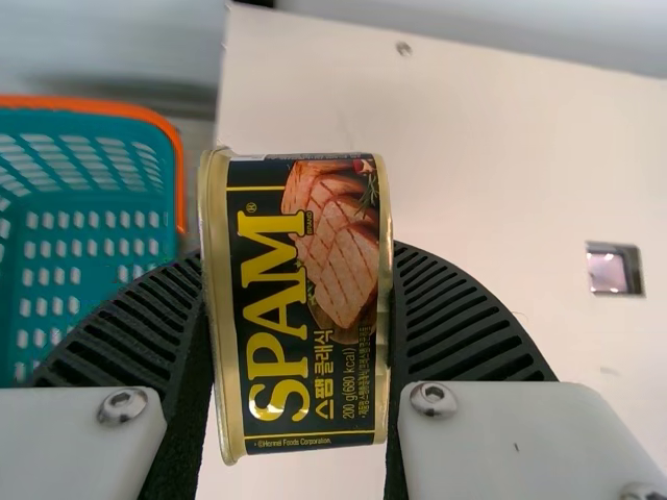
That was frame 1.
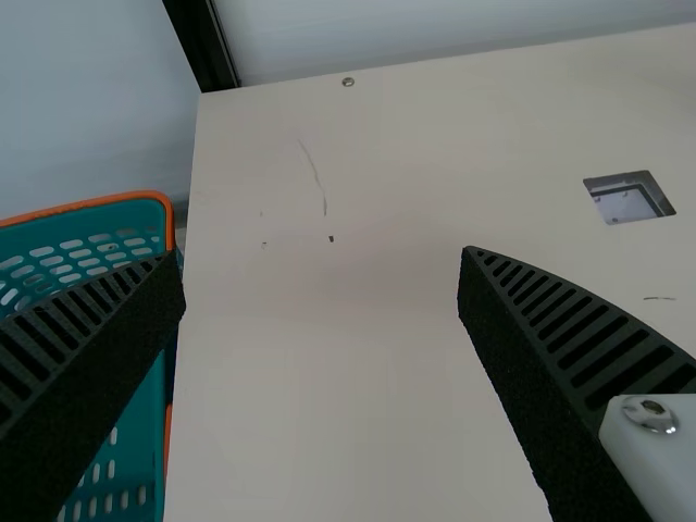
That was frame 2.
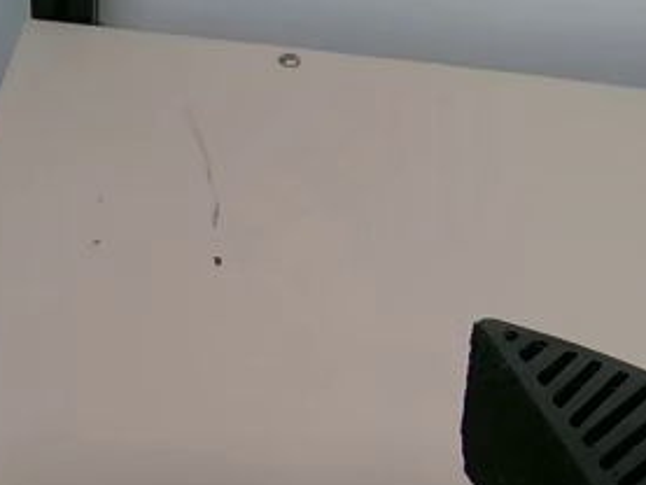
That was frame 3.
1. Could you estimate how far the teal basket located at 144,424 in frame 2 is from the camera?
19.8 inches
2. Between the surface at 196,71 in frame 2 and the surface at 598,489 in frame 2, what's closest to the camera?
the surface at 598,489 in frame 2
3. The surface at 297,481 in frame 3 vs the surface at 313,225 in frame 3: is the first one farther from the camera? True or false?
false
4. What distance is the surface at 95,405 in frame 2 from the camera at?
3.3 inches
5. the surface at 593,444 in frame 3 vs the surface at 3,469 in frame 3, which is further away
the surface at 3,469 in frame 3
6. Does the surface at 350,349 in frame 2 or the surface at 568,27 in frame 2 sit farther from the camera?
the surface at 568,27 in frame 2
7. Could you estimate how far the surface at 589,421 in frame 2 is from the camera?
2.5 inches
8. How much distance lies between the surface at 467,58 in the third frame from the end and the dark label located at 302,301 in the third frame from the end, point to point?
15.5 inches
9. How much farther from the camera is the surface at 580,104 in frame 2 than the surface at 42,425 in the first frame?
14.3 inches
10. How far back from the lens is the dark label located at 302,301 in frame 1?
4.0 inches
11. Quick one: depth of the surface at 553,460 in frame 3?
4.0 inches
